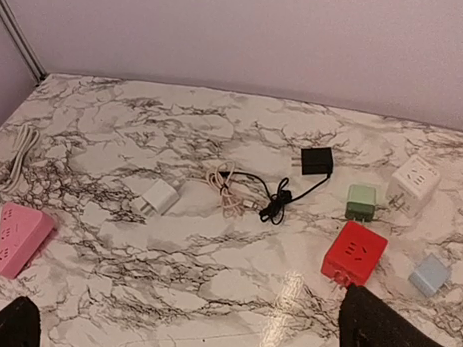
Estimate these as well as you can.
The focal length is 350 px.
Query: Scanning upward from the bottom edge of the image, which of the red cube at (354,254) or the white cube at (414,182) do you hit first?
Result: the red cube
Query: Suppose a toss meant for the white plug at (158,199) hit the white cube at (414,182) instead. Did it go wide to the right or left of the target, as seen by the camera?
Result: right
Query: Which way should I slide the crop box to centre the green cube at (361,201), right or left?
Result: right
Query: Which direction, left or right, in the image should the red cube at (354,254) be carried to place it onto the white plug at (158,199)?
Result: left
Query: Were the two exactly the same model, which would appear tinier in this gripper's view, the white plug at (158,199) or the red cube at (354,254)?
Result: the white plug
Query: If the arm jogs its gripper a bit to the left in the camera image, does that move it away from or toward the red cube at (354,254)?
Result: away from
